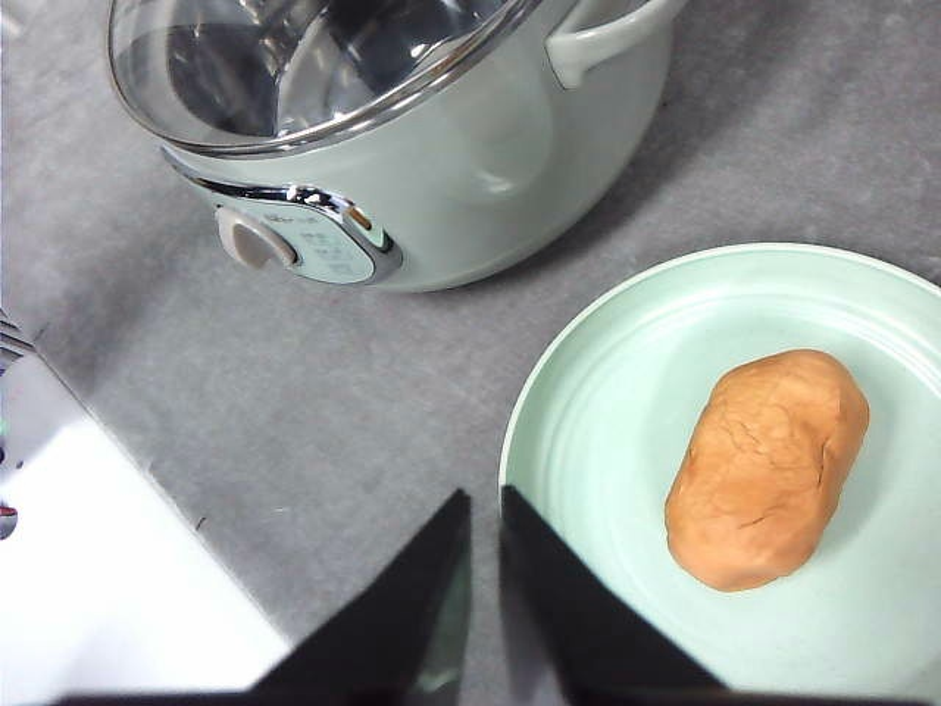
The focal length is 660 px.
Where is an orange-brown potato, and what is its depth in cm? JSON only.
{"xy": [768, 468], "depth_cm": 21.7}
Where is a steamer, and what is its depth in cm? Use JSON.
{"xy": [441, 191], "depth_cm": 26.5}
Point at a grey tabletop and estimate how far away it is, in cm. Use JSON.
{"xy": [293, 384], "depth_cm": 37.4}
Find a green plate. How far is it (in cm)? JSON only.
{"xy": [619, 396], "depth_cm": 29.8}
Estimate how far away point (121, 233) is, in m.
0.479
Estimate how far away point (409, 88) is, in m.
0.230
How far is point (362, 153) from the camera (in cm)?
24.4
